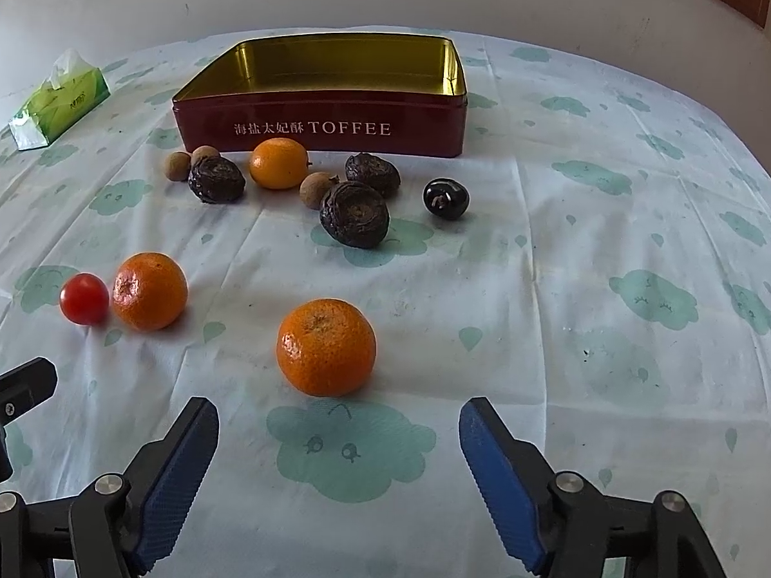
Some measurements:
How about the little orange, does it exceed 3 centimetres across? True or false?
True.
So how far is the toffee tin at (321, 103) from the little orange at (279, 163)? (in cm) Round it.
~6 centimetres.
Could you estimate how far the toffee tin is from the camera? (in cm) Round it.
~26 centimetres.
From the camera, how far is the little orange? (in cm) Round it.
~24 centimetres.
